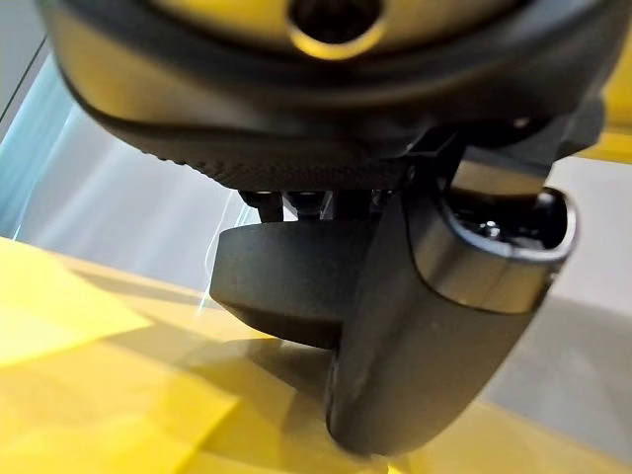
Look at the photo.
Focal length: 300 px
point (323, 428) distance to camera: 9.2 cm.
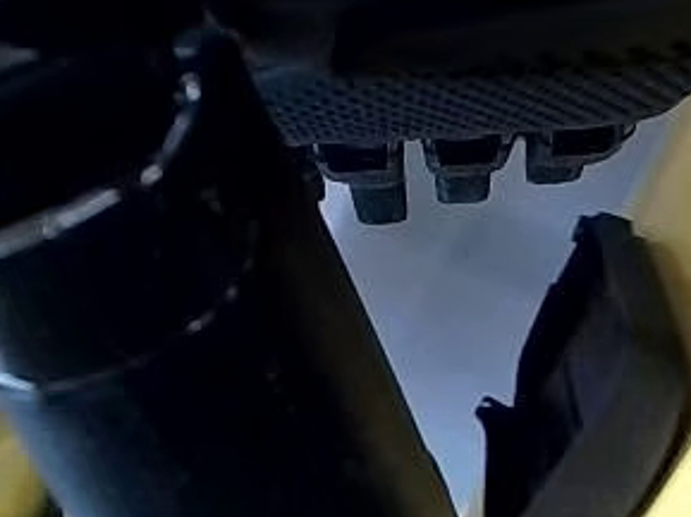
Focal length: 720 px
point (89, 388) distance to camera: 5.3 cm.
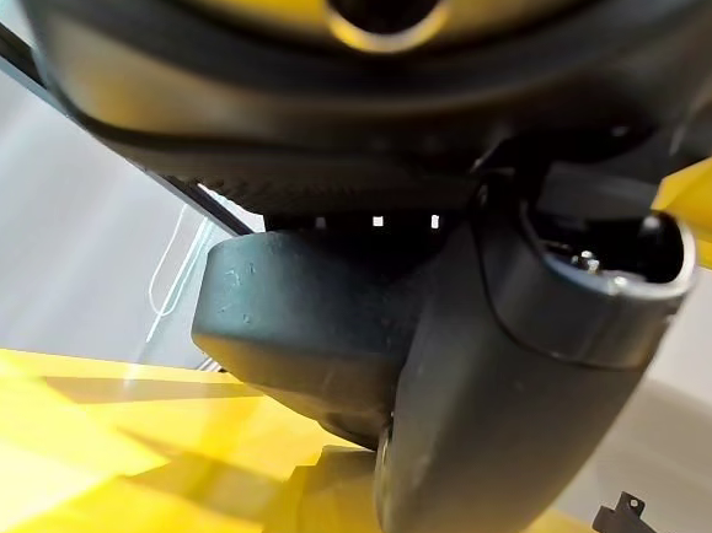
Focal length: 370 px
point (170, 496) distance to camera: 11.7 cm.
